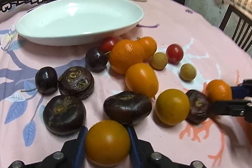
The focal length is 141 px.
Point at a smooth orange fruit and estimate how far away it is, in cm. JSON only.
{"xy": [108, 143], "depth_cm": 9.3}
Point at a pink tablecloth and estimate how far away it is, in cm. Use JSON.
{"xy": [187, 24], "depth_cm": 30.3}
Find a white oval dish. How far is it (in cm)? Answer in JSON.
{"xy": [79, 19], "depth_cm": 26.9}
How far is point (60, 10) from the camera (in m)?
0.30
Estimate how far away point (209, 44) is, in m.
0.25
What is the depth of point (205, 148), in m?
0.12
